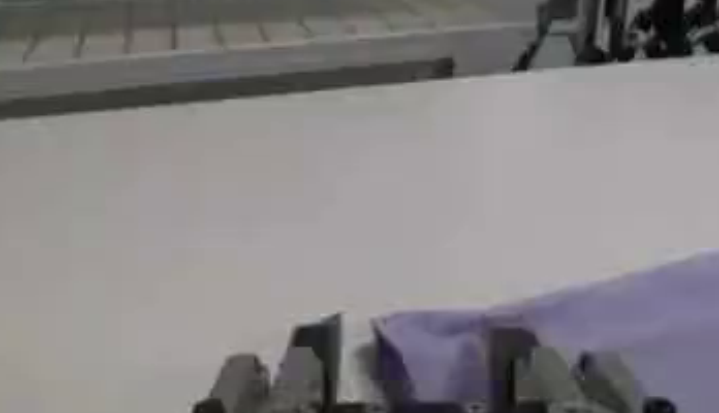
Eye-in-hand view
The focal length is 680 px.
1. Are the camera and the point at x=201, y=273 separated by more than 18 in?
No.
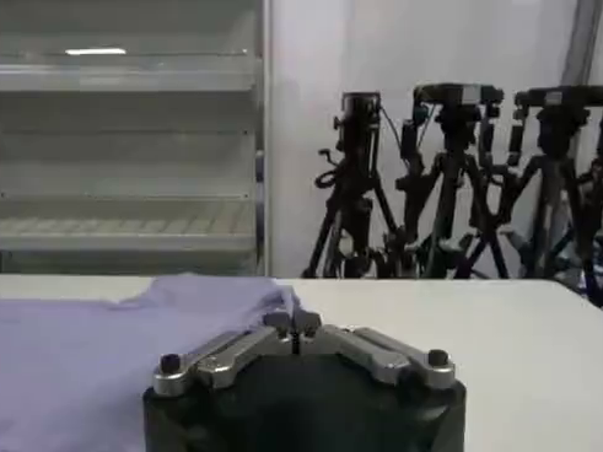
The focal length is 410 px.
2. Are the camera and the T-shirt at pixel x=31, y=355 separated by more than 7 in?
Yes.
